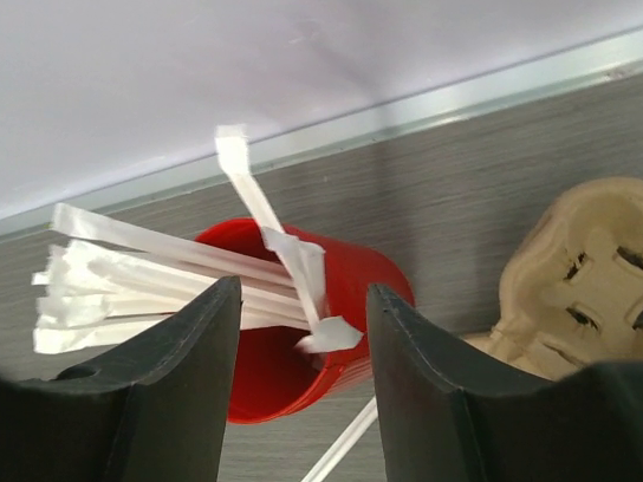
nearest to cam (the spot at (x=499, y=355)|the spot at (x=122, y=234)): The spot at (x=122, y=234).
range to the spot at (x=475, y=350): 4 inches.
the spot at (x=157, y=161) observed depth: 19 inches.
